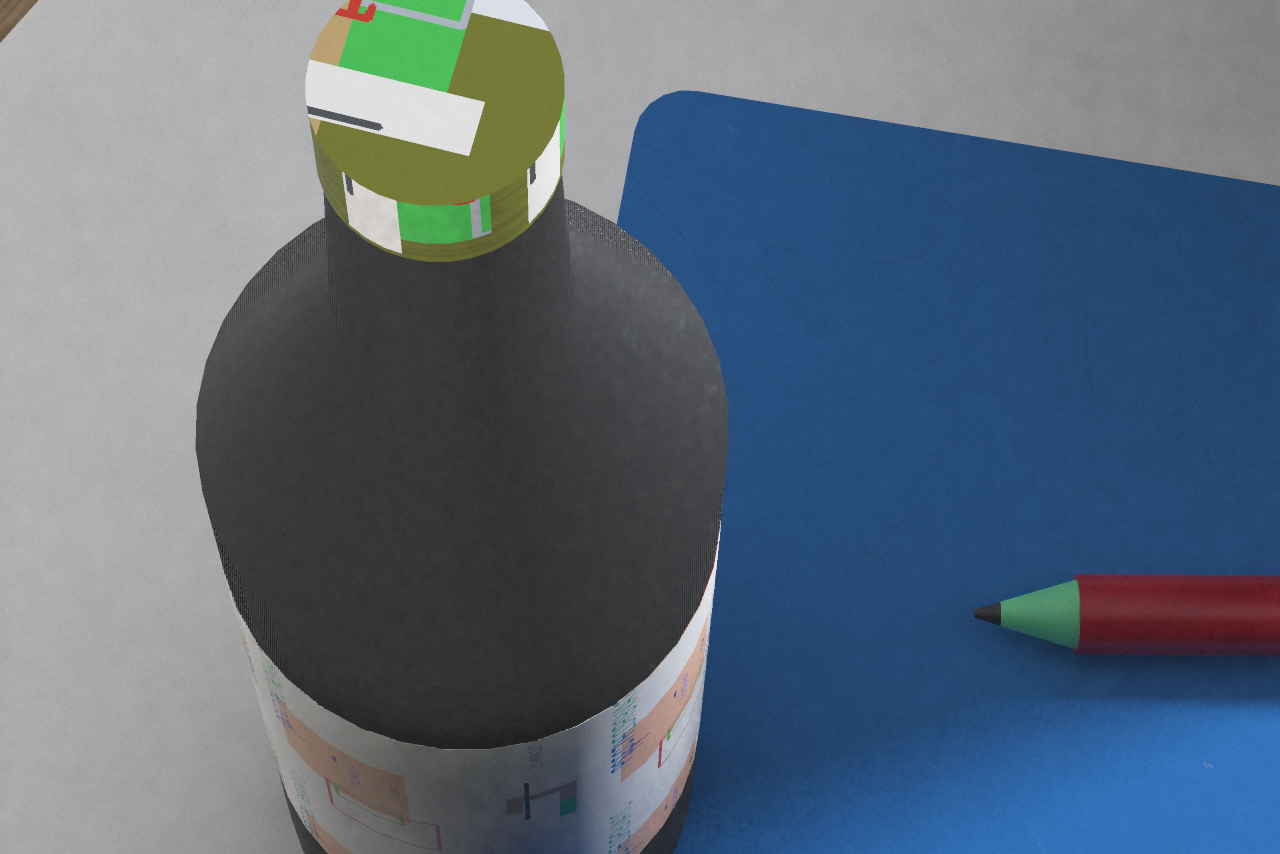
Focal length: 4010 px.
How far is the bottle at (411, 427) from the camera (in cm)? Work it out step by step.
Physical span ~ 7.5 cm
Edge pixels: (196, 427), (727, 427)
Apparent span = 727 - 196 = 531 px
Distance = focal length * physical span / apparent span = 4010 * 7.5 / 531 = 56.6 cm
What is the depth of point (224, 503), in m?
0.56
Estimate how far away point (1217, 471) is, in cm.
76.8
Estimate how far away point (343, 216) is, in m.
0.47
